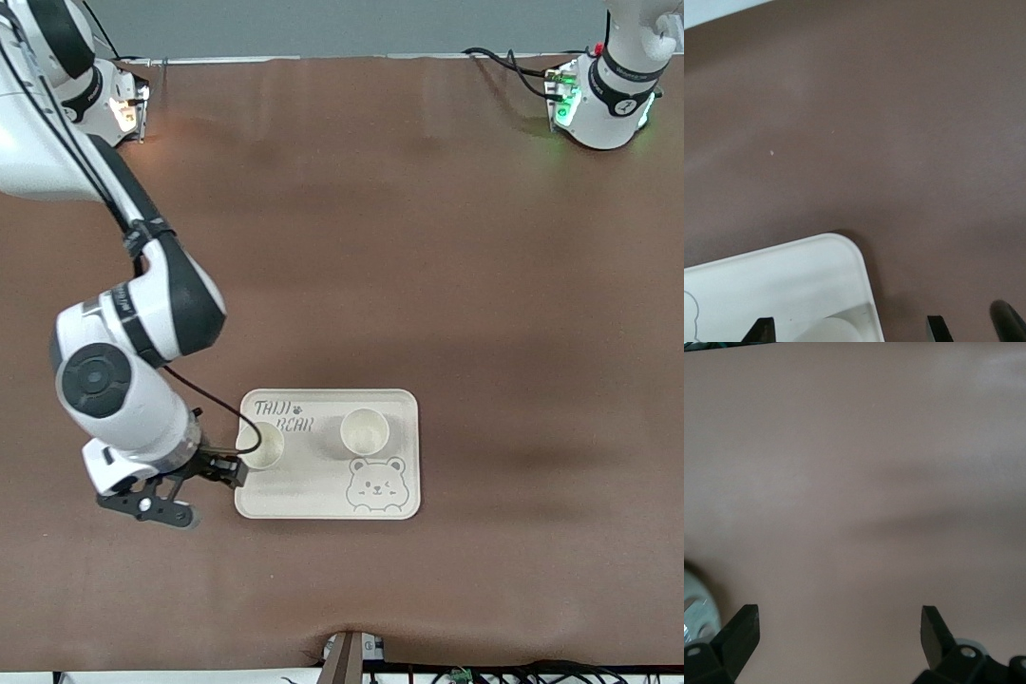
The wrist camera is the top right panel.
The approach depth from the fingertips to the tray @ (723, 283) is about 16.4 cm.
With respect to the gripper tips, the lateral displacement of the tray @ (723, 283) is 13.6 cm to the left.
